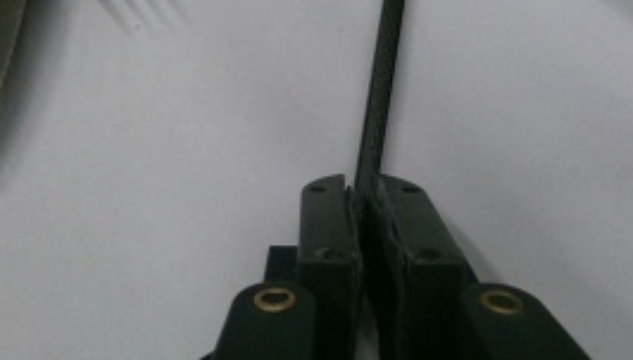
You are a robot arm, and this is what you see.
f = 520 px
Judging by eye, pixel 386,89 is 13cm from the camera.
The camera's distance to pixel 453,65 is greater than its distance to pixel 41,332 by 2cm.
Pixel 491,87 has a depth from the camera of 13cm.
The camera sees pixel 186,125 at a depth of 13cm.
